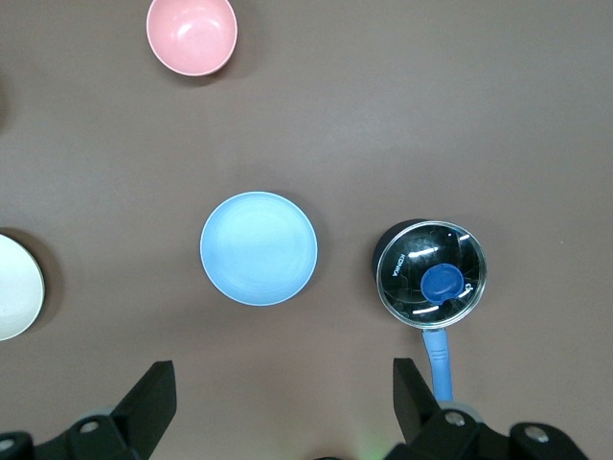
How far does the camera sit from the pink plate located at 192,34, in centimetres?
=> Maybe 58.9 cm.
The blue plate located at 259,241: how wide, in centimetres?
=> About 20.0 cm, judging by the image.
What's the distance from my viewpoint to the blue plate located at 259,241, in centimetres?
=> 65.5 cm, roughly.
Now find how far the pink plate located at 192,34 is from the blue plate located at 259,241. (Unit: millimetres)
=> Around 355 mm.
